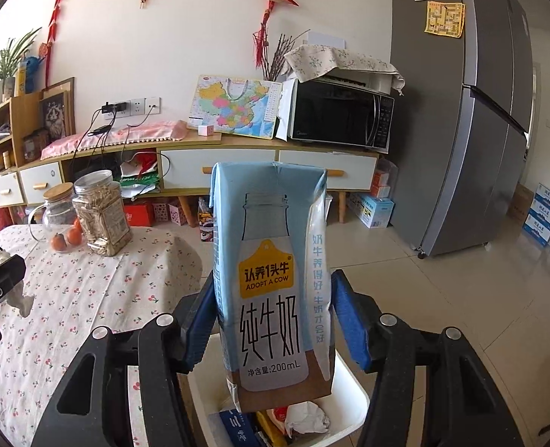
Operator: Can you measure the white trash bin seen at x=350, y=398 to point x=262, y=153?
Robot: roughly 86.6 centimeters
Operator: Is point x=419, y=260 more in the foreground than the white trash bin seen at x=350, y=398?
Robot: no
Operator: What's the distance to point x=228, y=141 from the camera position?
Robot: roughly 91.8 centimeters
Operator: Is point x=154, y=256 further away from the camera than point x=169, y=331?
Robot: yes
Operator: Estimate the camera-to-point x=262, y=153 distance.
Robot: roughly 91.4 centimeters
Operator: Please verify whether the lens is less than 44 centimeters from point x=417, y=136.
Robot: no
